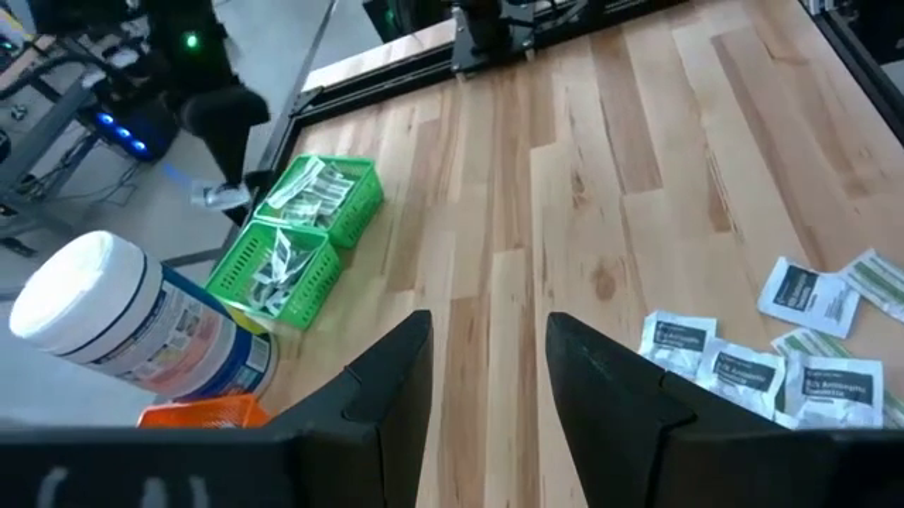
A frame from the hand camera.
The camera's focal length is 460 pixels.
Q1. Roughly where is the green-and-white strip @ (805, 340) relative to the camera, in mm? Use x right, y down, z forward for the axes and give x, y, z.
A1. (252, 59, 325)

